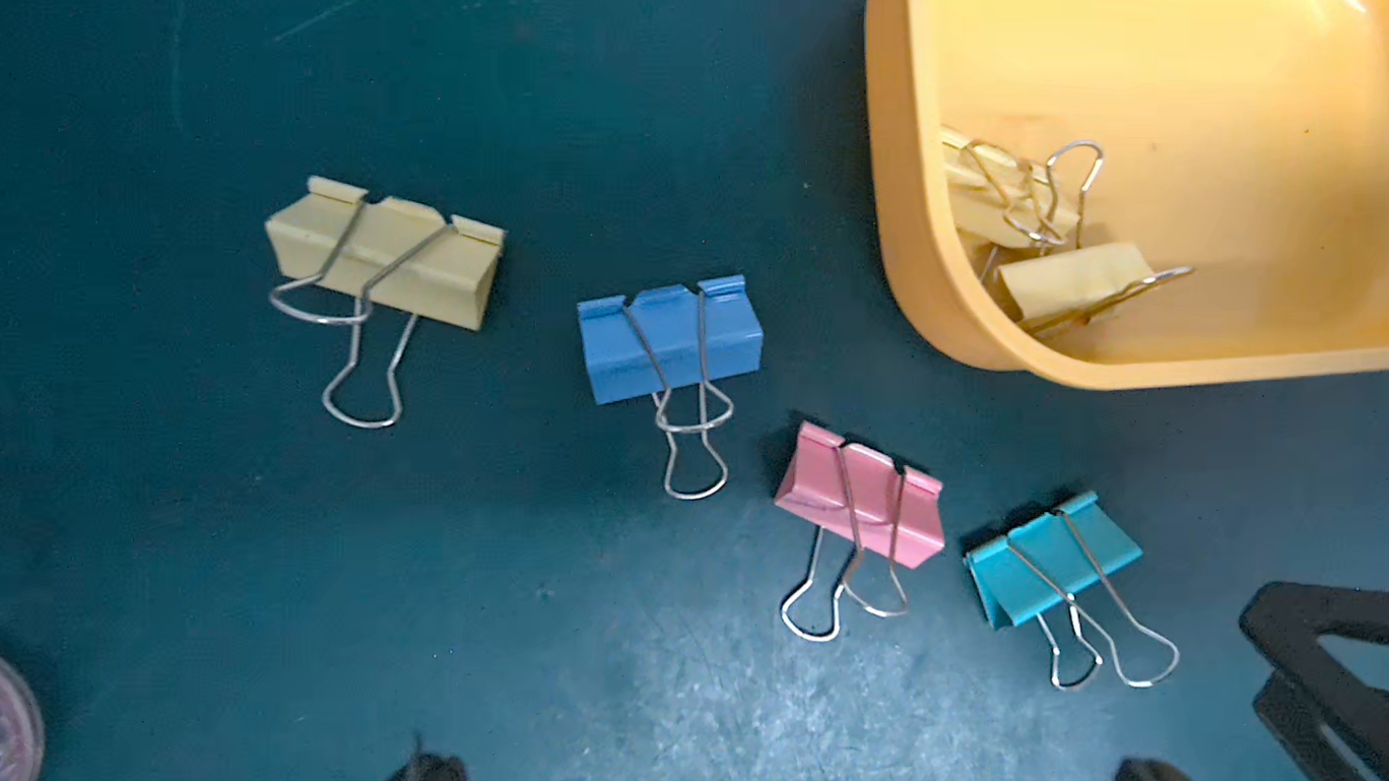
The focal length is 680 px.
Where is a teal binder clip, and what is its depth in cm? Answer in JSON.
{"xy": [1060, 552], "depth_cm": 23.0}
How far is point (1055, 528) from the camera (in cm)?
23.3
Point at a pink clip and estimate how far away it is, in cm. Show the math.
Position in the image: (810, 494)
Edge pixels: (791, 462), (942, 534)
Size in pixels = √((942 − 791)² + (534 − 462)²) = 167 px
Real size ≈ 5.2 cm
Depth = focal length × real size ÷ size in pixels = 680 × 5.2 ÷ 167 = 21.2 cm
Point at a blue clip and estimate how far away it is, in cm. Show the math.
Position in the image: (661, 312)
Edge pixels: (584, 354), (758, 320)
Size in pixels = √((758 − 584)² + (354 − 320)²) = 177 px
Real size ≈ 5.1 cm
Depth = focal length × real size ÷ size in pixels = 680 × 5.1 ÷ 177 = 19.6 cm
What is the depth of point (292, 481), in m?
0.188
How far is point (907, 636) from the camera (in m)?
0.226
